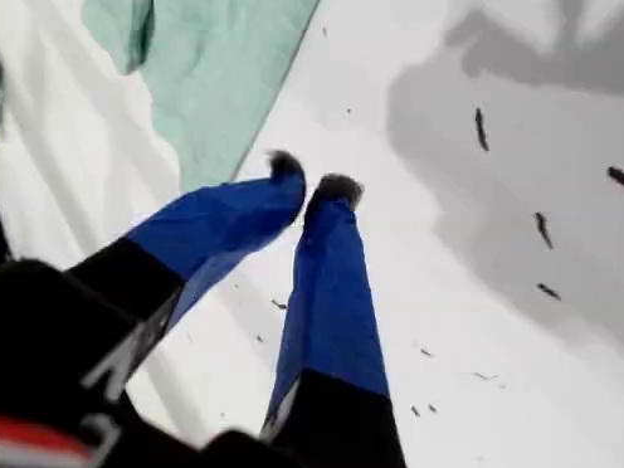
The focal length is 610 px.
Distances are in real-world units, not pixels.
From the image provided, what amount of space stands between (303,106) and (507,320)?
155 mm

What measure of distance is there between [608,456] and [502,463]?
5.8 centimetres

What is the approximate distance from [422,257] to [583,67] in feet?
0.376

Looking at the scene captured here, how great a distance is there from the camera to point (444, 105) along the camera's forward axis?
26.0 cm

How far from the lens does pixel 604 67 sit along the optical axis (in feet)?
0.671

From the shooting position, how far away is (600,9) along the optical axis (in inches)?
7.91

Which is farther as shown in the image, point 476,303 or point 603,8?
point 476,303

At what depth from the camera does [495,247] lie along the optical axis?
10.24 inches

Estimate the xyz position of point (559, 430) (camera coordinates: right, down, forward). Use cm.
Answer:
(10.4, 8.3, 26.1)

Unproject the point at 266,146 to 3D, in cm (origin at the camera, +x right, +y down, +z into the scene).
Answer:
(-2.8, -5.3, 37.4)

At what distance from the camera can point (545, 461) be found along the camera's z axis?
10.70 inches

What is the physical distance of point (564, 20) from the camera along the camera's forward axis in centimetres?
21.1

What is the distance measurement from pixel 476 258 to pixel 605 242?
0.059 meters

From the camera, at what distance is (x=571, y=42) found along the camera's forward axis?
211mm

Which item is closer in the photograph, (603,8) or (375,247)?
(603,8)

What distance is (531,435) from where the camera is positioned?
0.274 metres

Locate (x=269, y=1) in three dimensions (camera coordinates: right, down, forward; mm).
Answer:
(-22, -123, 331)

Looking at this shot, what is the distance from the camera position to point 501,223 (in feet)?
0.833

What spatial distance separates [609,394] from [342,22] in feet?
0.650

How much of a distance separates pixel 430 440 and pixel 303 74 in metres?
0.207
